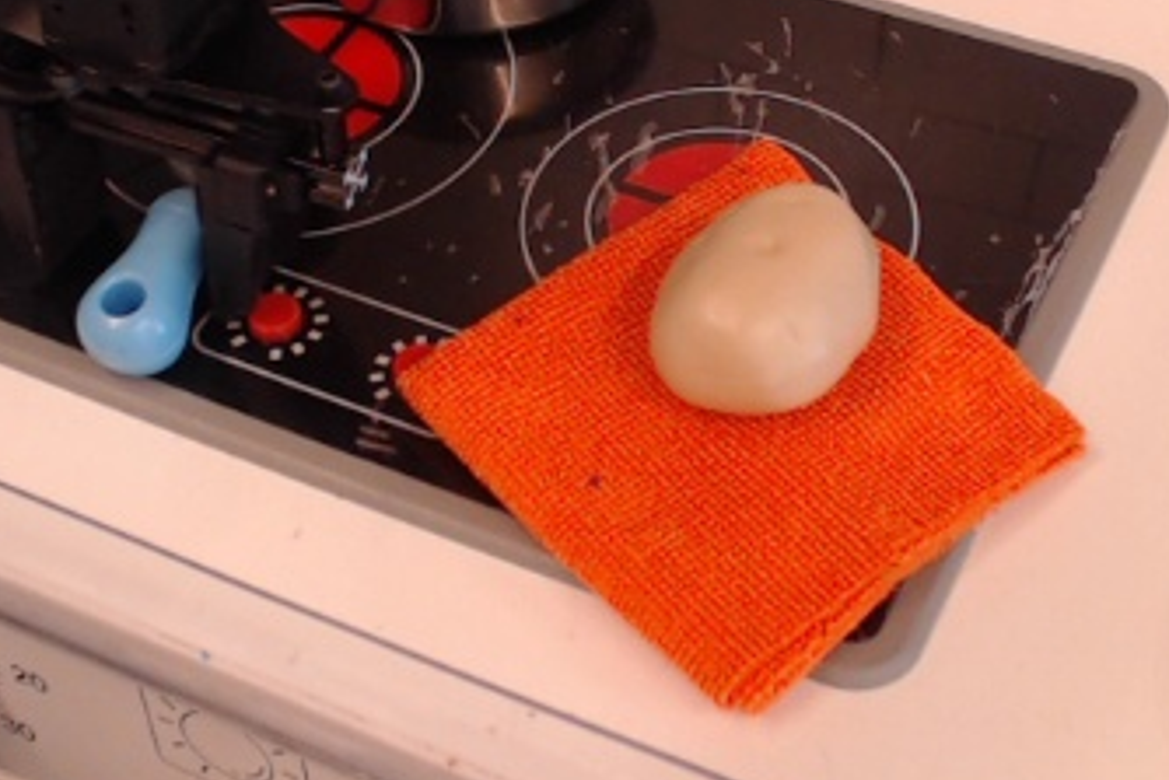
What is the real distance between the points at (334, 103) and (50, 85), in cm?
7.2
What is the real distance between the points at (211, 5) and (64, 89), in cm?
4.1
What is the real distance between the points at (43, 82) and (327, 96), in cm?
7.1
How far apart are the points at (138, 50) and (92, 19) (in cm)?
1.1
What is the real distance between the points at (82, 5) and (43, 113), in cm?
4.5
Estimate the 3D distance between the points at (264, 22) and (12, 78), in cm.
5.8
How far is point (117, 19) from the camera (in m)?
0.418
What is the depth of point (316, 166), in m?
0.435
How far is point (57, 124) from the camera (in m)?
0.456
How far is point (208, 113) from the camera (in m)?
0.445
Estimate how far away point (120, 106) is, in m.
0.446
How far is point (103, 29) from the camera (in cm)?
42.2
